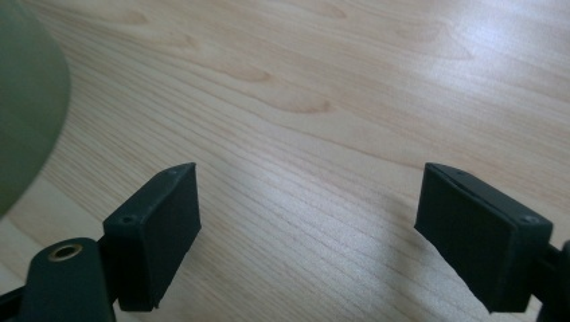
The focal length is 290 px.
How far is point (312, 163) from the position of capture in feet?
0.41

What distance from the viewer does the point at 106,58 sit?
0.15 metres

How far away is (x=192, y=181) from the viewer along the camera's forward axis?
89 millimetres

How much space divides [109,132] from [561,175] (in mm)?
193

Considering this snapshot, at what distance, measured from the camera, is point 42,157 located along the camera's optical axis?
0.417 ft

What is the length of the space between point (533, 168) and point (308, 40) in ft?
0.38

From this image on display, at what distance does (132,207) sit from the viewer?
6.7cm

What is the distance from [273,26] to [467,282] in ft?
0.47

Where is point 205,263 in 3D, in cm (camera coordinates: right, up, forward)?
(-2.9, -3.8, 10.8)

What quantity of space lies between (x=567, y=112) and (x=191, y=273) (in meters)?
0.17

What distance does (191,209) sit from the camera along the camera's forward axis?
88 millimetres

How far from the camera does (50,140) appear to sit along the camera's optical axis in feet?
0.43

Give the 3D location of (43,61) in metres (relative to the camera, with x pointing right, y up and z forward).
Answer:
(-0.109, 0.045, 0.131)

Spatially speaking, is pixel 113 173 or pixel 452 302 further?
pixel 113 173

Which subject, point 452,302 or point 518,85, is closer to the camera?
point 452,302

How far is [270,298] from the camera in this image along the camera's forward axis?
0.10 meters

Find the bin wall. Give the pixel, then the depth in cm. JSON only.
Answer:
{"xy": [27, 86], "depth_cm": 12.0}

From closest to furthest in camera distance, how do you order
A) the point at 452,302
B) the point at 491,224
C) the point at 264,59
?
the point at 491,224 < the point at 452,302 < the point at 264,59
